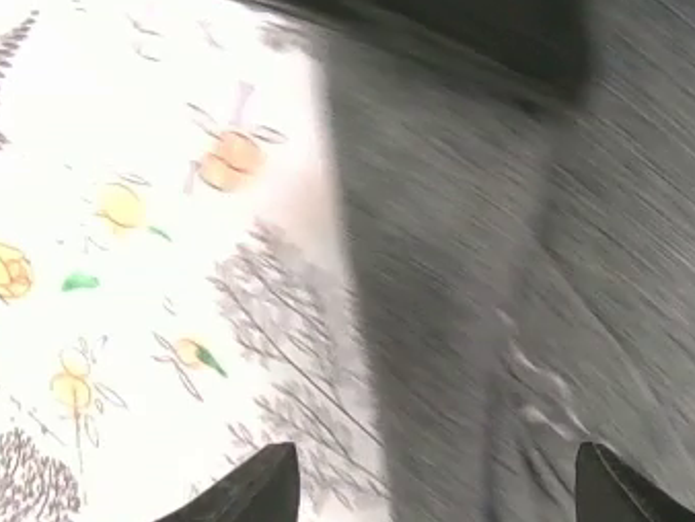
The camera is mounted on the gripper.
fingertips to the cloth at (64, 251) along approach axis ... 3.2 inches.
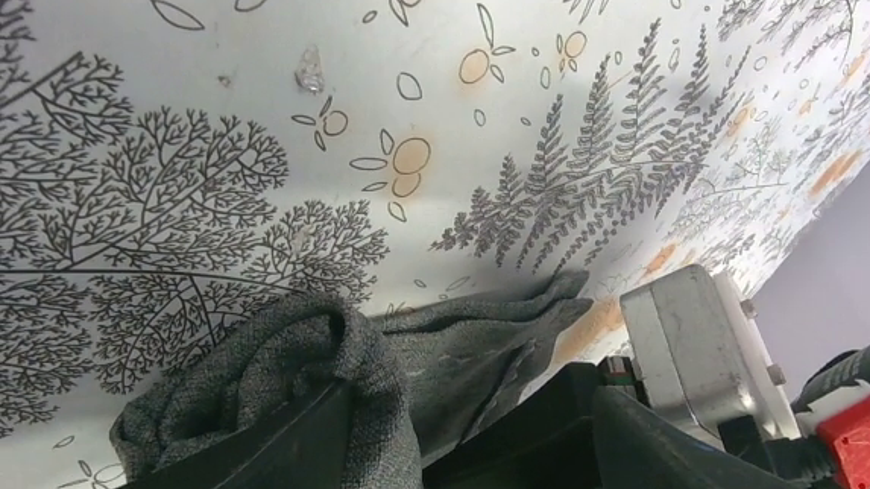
fingertips to the cloth at (460, 357) along approach axis ... 1.9 inches.
